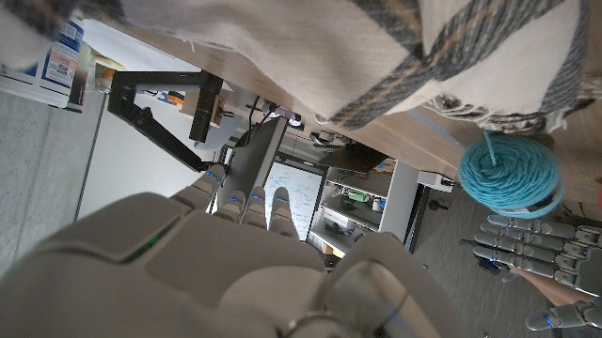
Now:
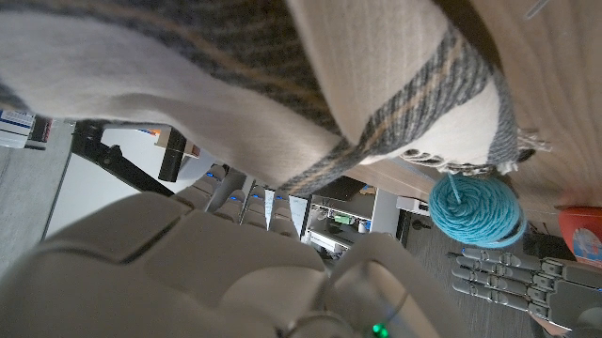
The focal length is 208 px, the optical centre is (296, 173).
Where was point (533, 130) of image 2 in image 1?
[598, 74]
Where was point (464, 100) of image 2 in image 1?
[543, 12]
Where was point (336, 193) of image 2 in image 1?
[353, 166]
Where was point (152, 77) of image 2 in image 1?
out of view
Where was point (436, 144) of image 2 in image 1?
[485, 88]
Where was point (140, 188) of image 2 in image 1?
[170, 150]
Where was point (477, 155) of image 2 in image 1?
[530, 101]
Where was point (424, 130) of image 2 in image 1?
[493, 49]
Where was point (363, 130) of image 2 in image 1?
[435, 40]
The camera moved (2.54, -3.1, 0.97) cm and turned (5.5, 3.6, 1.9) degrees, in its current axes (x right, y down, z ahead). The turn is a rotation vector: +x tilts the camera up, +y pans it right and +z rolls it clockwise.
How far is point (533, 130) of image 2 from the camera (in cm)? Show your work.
Match in image 1: (598, 74)
Lens distortion: small, but non-square pixels can throw off triangulation
Estimated depth ≈ 18.2 cm
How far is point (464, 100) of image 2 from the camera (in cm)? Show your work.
Match in image 1: (543, 12)
Lens distortion: small, but non-square pixels can throw off triangulation
Estimated depth ≈ 10.2 cm
